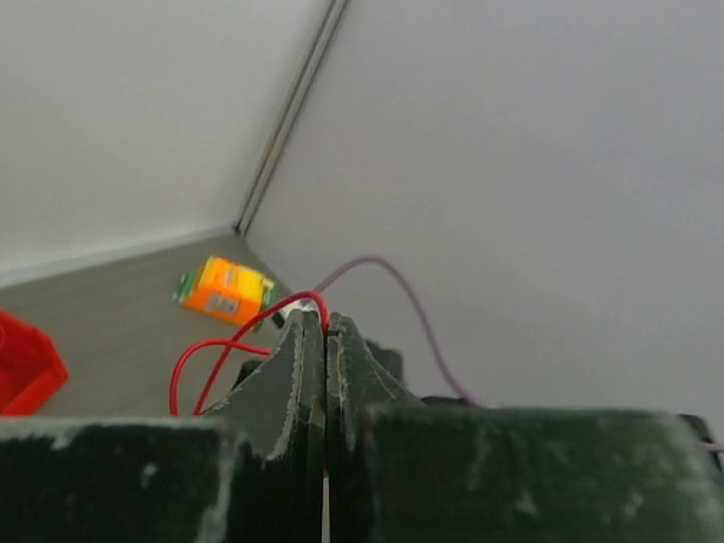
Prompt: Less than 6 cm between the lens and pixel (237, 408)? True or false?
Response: False.

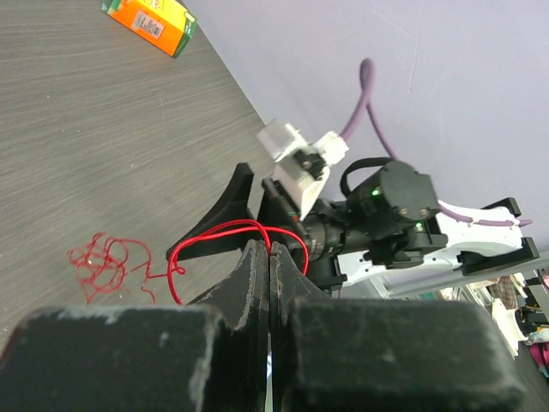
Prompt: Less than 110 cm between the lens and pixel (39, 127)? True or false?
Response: True.

